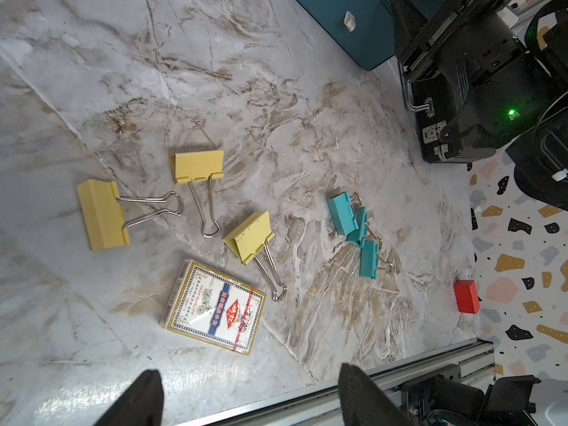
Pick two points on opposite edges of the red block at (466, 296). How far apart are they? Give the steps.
Real size ≈ 6.6 cm
Edge pixels: (463, 280), (470, 313)
Size in the image = √((470 − 463)² + (313 − 280)²) = 34 px
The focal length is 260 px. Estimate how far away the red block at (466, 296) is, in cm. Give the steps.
Depth = focal length × real size / size in the image = 260 × 6.6 / 34 = 50.5 cm
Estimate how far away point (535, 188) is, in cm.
24.5
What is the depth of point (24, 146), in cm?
19.2
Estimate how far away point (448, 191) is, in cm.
57.8
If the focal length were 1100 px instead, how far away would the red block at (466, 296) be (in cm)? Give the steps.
Depth = focal length × real size / size in the image = 1100 × 6.6 / 34 = 213.5 cm
